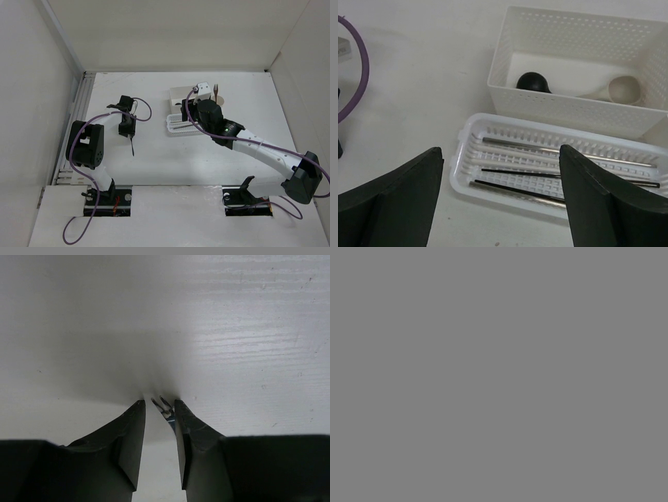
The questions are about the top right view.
Relative to my fingertips, how far to the side is the white perforated basket seen at (x=460, y=166)?
Answer: Left: 5.7 cm.
Would you say the dark round-headed utensil seen at (x=533, y=81) is less than 50 cm from the gripper's fingertips?
Answer: Yes.
Should the TCP slide left or right to align with the white box seen at (x=586, y=38)?
Answer: Right.
